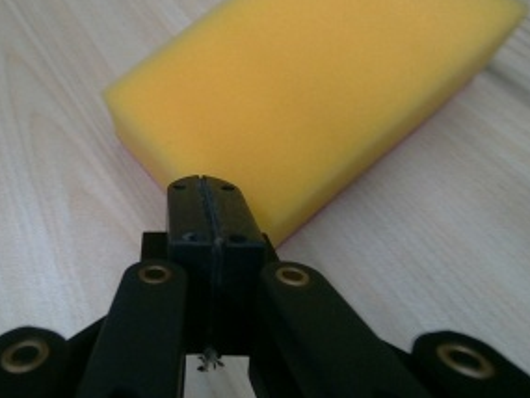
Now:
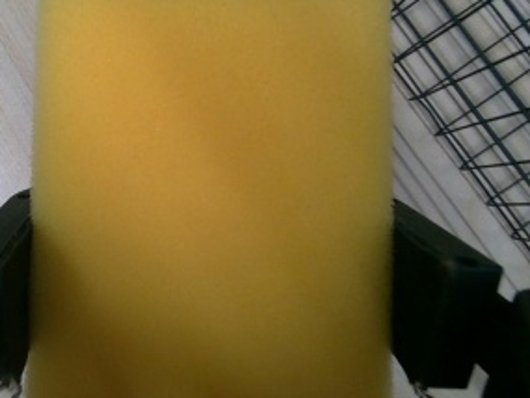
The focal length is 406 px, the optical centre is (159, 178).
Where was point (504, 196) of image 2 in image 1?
out of view
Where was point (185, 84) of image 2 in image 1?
out of view
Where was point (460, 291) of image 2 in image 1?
on the gripper
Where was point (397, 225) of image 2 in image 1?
on the gripper
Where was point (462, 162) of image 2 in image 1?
out of view
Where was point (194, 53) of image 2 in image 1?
out of view
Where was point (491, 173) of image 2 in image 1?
out of view
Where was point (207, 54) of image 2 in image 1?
out of view
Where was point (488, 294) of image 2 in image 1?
on the gripper
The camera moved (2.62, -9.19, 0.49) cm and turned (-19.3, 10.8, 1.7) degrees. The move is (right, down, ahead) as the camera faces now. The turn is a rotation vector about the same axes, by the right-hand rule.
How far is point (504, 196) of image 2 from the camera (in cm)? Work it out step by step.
In image 1: out of view, so can't triangulate
Depth by eye ≈ 13.0 cm
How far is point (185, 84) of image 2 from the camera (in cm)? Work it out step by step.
In image 1: out of view, so can't triangulate
Depth by eye ≈ 7.1 cm
